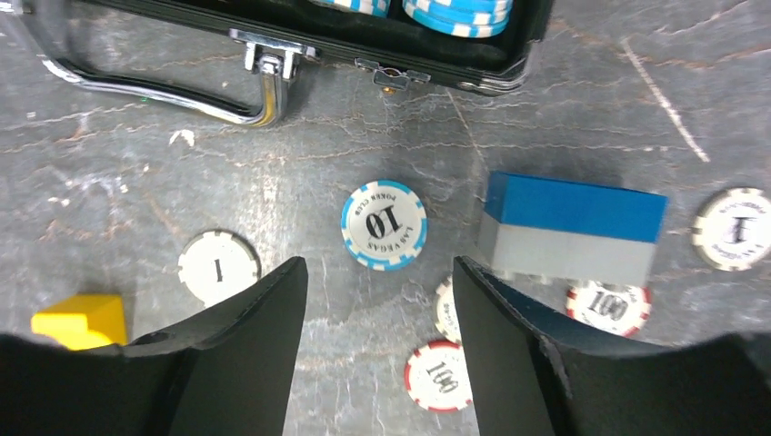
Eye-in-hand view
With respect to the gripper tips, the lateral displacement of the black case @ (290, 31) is 0.033 m left.
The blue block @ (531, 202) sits 0.064 m from the gripper's fingertips.
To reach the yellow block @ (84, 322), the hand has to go left.
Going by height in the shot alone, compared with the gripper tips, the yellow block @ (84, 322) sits lower.
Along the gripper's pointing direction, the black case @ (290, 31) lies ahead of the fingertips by 0.061 m.
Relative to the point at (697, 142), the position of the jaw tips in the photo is lower.
